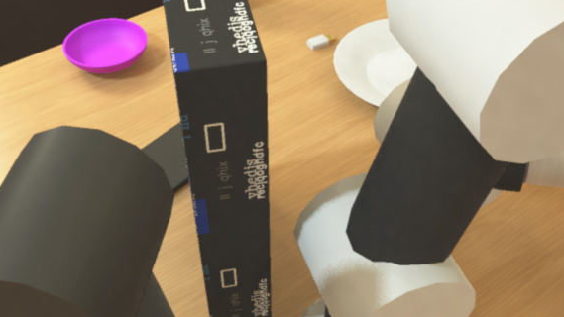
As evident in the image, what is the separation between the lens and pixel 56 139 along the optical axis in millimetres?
305

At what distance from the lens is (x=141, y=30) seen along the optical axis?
2.890 ft

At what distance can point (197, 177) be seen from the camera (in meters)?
0.419

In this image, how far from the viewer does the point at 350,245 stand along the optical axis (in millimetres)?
435

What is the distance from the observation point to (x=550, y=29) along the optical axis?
0.286 metres

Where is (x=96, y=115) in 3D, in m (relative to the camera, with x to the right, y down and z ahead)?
(-0.222, -0.051, 0.801)

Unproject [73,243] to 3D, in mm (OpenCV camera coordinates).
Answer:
(-84, 34, 268)

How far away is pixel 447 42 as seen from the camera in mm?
327

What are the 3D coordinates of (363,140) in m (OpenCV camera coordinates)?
(0.093, -0.021, 0.770)

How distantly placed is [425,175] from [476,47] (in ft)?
0.293

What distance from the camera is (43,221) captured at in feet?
0.886

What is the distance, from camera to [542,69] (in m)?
0.302

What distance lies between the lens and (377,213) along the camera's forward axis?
0.407 meters
